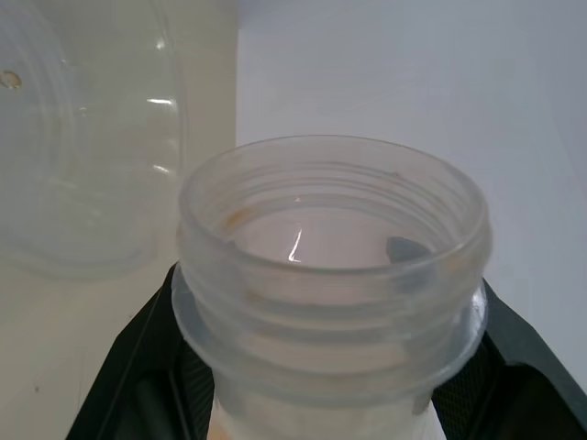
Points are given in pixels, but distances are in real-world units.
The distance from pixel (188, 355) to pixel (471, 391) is 5 centimeters.
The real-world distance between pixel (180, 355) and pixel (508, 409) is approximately 6 centimeters.
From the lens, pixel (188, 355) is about 6 centimeters away.
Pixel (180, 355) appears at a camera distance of 6 centimeters.
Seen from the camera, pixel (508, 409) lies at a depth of 6 centimeters.
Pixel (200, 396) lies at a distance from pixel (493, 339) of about 6 centimeters.
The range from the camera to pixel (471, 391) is 7 centimeters.
